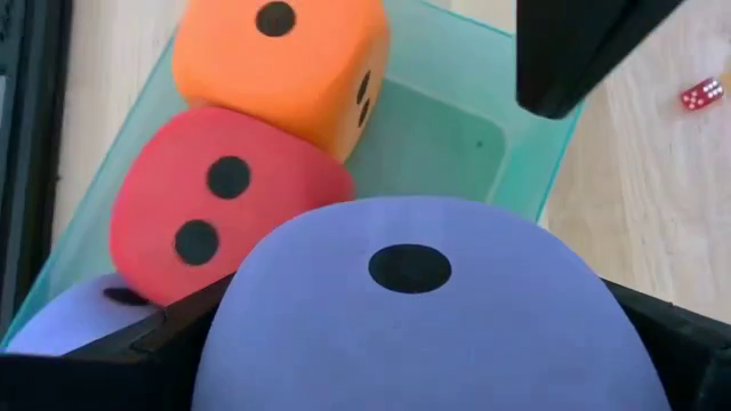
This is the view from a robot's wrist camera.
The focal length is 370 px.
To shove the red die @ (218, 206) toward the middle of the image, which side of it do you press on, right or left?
left
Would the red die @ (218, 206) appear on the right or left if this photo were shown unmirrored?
left
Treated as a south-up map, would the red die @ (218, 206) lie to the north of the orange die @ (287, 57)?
yes
